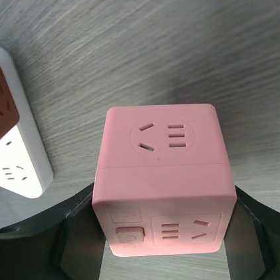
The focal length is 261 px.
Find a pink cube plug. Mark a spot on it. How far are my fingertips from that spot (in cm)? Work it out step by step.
Where the fingertips would meet: at (165, 183), depth ≈ 14.9 cm
Pink cube plug: at (164, 172), depth ≈ 10.8 cm
Forward = object depth - fingertip depth = 10.8 - 14.9 = -4.1 cm
Right of the fingertips ≈ 0.0 cm
Down from the fingertips ≈ -0.9 cm
Total distance = √(forward² + right² + down²) = √((-4.1)² + 0.0² + (-0.9)²) = 4.2 cm
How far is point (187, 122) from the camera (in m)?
0.126
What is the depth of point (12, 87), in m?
0.229
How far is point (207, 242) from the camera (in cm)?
12.8
